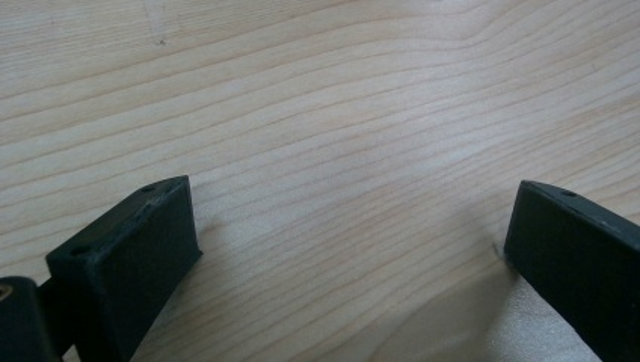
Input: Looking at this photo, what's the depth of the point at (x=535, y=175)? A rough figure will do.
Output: 11 cm.
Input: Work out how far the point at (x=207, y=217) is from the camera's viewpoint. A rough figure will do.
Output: 10 cm.
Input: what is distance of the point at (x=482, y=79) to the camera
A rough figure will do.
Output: 13 cm.
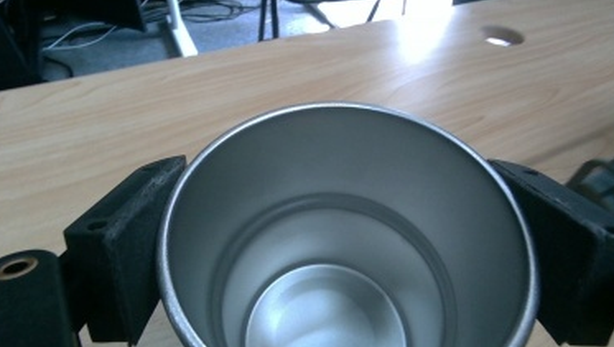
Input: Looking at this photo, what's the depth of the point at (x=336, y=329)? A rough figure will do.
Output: 11 cm.
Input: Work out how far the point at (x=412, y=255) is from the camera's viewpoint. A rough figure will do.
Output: 10 cm.
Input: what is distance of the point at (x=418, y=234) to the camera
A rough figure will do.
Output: 10 cm.
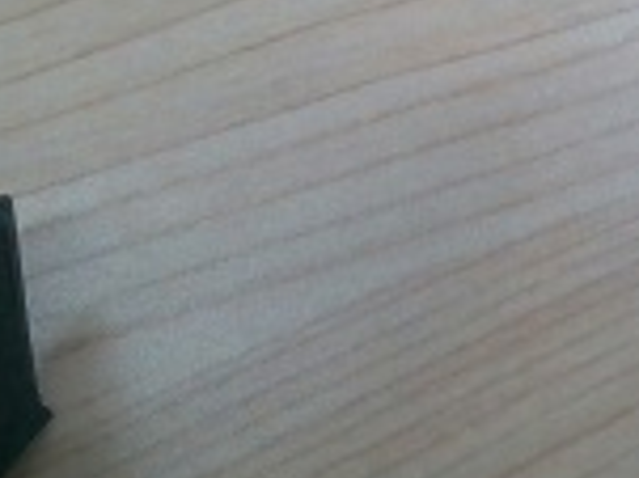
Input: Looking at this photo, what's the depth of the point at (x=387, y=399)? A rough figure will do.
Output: 10 cm.
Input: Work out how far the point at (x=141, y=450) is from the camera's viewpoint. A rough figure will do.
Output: 10 cm.
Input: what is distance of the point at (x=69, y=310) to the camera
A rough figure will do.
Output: 11 cm.
